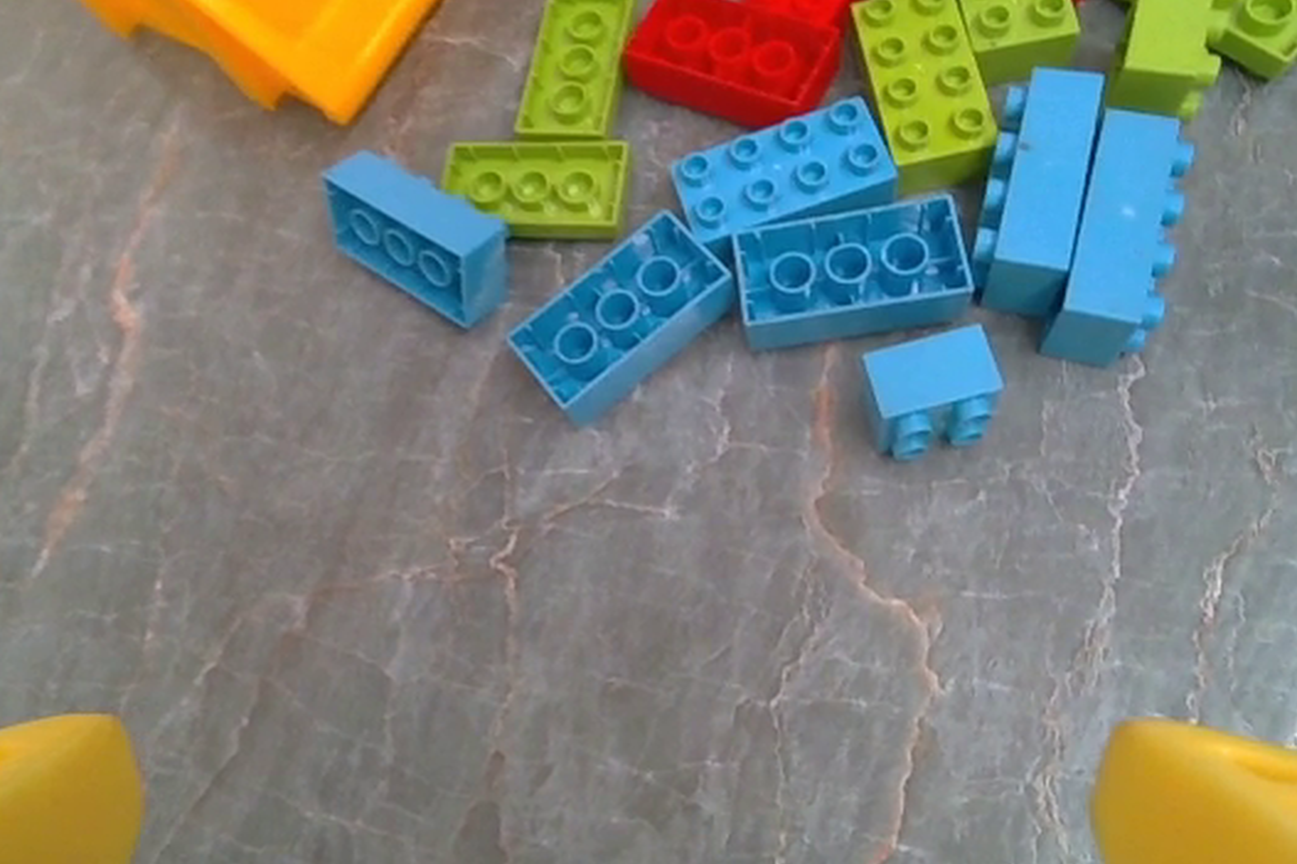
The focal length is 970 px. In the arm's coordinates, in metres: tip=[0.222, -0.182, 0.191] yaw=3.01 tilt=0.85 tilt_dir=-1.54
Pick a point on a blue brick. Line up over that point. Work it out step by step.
Blue brick: pixel (626, 316)
Going straight down, the gripper lands at: (752, 783)
Error right in the picture ≈ -0.029 m
Error up in the picture ≈ 0.134 m
Picture right, in the arm's axes = (cos(yaw), sin(yaw)) = (cos(3.01), sin(3.01)) = (-0.991, 0.131)
Picture up, in the arm's axes = (-sin(yaw), cos(yaw)) = (-0.131, -0.991)
Move = error right * picture right + error up * picture up = -0.029 * (-0.991, 0.131) + 0.134 * (-0.131, -0.991) = (0.011, -0.137) m
New position = tip + move = (0.222, -0.182) + (0.011, -0.137) = (0.233, -0.319) m
Distance to move = sqrt(0.011^2 + (-0.137)^2) = 0.137 m
Already lined up (within 0.02 m)? 0.137 >= 0.02, so no
